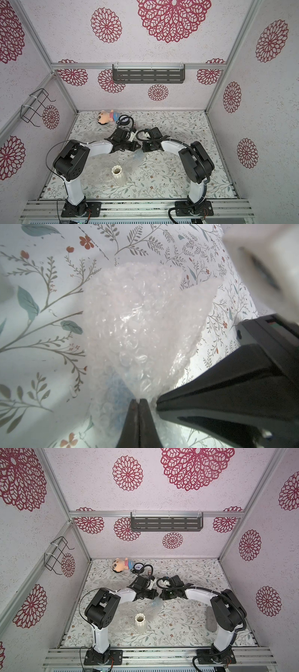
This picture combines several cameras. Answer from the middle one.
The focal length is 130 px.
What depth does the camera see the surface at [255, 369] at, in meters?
~0.074 meters.
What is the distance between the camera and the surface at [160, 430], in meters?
~0.119 meters.
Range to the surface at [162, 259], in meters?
~0.227 meters.
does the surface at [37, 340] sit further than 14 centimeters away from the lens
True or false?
False.
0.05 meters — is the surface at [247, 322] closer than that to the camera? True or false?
False.
